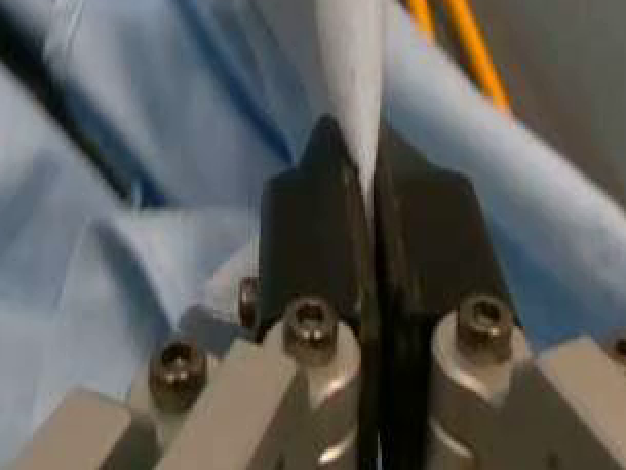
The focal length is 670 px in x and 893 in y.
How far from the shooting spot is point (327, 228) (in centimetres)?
10.9

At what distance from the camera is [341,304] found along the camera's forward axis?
0.096 metres

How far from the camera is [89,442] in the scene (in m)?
0.075

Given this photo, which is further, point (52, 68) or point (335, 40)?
point (52, 68)

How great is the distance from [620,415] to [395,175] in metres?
0.055

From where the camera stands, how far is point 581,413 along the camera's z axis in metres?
0.074

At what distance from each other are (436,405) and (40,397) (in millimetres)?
109

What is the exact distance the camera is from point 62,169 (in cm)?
17.1

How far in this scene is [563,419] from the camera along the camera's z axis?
7.7 cm

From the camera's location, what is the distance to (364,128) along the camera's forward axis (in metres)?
0.124

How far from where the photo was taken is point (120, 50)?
0.635 ft

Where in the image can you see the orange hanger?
(466,25)

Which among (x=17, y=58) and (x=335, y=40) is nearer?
(x=335, y=40)

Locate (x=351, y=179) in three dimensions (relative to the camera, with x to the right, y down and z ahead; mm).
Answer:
(7, -8, 119)

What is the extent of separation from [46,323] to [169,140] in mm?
55

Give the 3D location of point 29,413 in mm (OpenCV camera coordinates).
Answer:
(-68, 32, 160)
